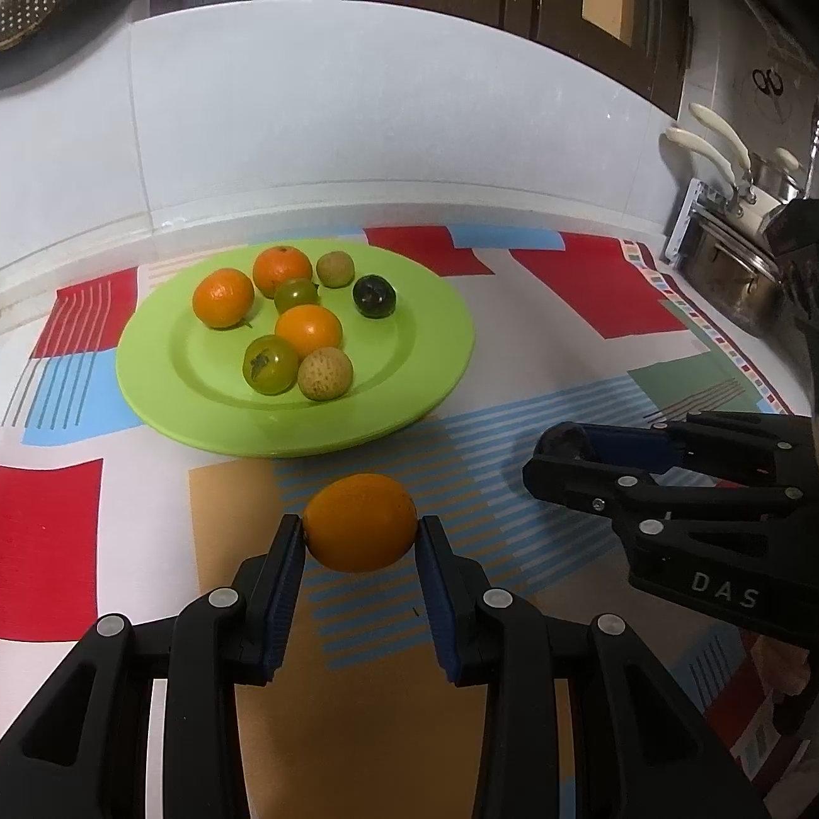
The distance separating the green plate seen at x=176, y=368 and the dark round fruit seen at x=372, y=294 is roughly twelve centimetres.
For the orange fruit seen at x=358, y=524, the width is three centimetres.
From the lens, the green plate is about twenty centimetres away.
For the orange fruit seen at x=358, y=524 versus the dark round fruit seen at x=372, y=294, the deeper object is the dark round fruit.
